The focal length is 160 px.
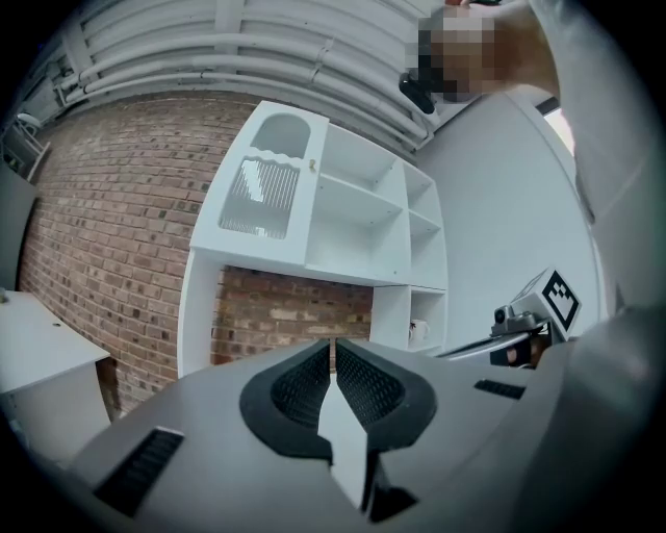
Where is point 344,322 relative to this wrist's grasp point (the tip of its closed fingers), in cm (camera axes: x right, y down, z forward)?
(5.2, 24.4, 67.0)

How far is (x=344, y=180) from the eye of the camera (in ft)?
2.649

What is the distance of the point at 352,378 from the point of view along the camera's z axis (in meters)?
0.086

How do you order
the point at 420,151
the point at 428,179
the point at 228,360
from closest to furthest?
the point at 228,360 → the point at 428,179 → the point at 420,151

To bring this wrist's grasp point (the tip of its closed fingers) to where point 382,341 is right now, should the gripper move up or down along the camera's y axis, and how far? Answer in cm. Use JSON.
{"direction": "down", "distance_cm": 28.8}

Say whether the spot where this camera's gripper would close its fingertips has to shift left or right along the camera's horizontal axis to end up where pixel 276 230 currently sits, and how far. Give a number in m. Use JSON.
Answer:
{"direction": "left", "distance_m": 0.158}

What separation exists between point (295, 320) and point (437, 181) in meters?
1.518

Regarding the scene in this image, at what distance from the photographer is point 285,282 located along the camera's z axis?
0.690m

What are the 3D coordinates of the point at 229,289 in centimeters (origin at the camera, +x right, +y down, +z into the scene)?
(-43.7, 10.7, 58.9)

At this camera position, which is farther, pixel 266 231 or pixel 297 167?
pixel 297 167

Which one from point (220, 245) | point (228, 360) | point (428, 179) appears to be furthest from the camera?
point (428, 179)

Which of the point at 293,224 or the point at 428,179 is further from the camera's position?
the point at 428,179

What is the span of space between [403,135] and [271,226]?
4.639 ft

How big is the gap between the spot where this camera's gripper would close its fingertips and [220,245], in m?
0.373

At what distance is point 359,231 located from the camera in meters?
0.803

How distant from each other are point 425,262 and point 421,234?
16.5 centimetres

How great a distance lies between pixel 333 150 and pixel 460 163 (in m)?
1.058

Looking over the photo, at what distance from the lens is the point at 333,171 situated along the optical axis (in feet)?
2.576

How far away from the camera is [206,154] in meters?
0.608

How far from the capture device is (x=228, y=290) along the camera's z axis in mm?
587

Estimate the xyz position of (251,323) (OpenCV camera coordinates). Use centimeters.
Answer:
(-35.1, 25.2, 60.7)

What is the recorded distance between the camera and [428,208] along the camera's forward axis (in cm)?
81.7

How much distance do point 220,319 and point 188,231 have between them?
41.3cm

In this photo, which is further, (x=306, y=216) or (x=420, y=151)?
(x=420, y=151)

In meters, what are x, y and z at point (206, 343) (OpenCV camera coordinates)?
(-0.450, 0.280, 0.436)

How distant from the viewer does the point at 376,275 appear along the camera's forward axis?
0.521m

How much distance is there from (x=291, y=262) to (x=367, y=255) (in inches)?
19.64
